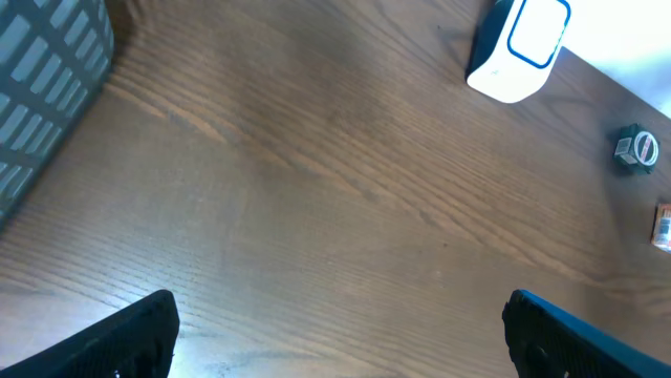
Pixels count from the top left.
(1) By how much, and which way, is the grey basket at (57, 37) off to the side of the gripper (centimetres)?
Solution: 16.7 to the left
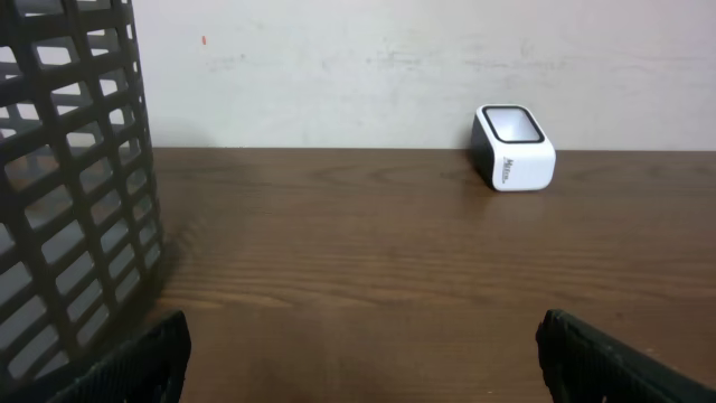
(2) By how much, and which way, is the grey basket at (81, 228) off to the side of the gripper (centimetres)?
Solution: 16.3 to the left
